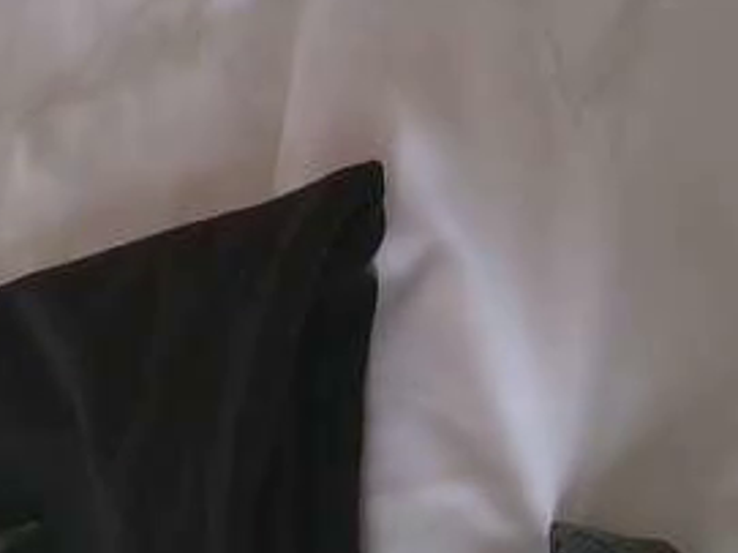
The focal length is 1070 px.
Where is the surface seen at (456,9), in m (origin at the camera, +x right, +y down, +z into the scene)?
(0.024, -0.074, 0.303)

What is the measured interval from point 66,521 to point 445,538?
0.349 ft

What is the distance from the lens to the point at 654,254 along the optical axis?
222 mm

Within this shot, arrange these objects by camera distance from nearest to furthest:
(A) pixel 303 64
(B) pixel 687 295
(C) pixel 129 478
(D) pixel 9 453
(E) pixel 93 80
(B) pixel 687 295 < (C) pixel 129 478 < (D) pixel 9 453 < (A) pixel 303 64 < (E) pixel 93 80

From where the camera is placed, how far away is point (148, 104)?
376 mm

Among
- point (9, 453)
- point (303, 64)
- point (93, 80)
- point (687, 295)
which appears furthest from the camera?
point (93, 80)

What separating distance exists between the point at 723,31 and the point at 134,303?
162 mm

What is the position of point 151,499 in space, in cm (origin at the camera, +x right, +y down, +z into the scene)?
(-5.2, 5.3, 24.8)

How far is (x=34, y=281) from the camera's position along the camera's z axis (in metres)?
0.323

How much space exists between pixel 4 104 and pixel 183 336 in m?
0.242

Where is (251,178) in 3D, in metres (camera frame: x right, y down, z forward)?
(-0.035, -0.029, 0.315)

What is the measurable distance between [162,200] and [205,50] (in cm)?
7.3

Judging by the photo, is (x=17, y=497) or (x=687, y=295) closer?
(x=687, y=295)

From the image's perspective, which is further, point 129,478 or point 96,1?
point 96,1

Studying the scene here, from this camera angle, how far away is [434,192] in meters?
0.269

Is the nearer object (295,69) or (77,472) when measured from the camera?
(77,472)

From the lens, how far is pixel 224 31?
0.380 meters

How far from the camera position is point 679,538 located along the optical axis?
7.53 inches

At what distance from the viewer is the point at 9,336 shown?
32.1 centimetres

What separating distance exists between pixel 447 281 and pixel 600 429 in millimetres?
55

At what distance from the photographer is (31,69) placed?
46.8cm

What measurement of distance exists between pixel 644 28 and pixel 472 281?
0.232ft

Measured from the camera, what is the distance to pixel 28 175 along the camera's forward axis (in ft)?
1.301
